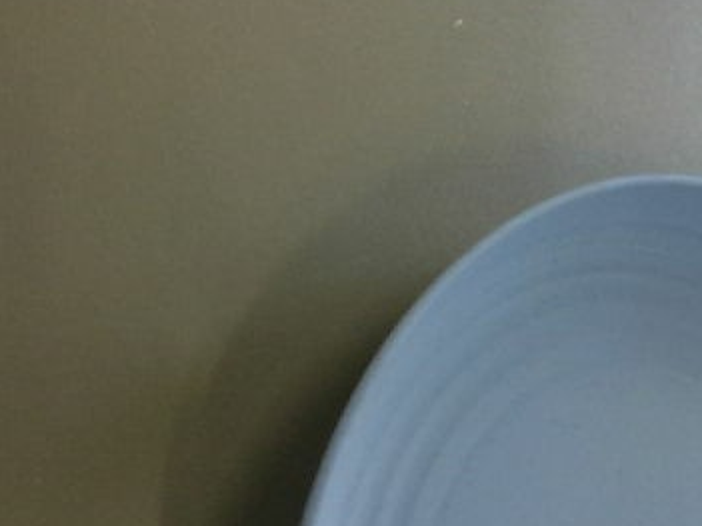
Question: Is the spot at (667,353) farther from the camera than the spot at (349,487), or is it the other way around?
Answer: the spot at (667,353)

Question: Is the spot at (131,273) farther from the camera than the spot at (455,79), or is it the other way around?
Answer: the spot at (455,79)

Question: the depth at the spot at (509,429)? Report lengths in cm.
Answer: 23.4cm

